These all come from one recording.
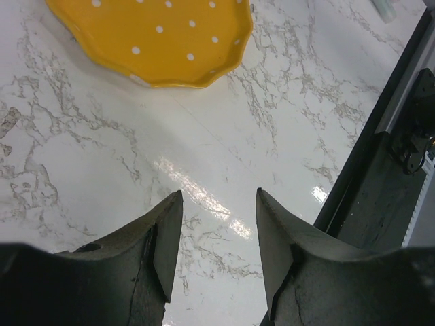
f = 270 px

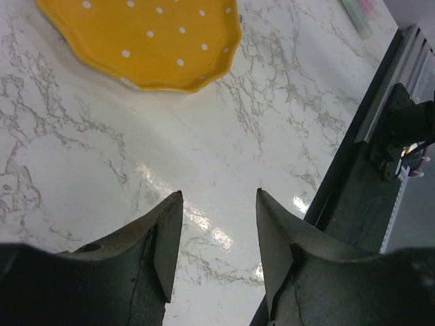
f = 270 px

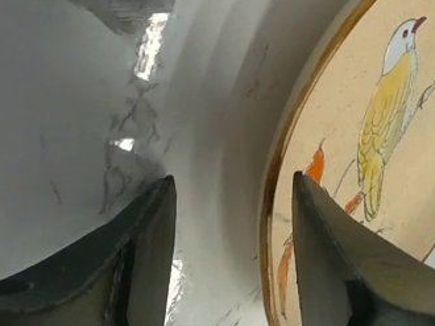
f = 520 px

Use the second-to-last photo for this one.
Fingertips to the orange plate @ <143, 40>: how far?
~187 millimetres
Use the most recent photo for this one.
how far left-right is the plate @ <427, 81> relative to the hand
right 81 millimetres
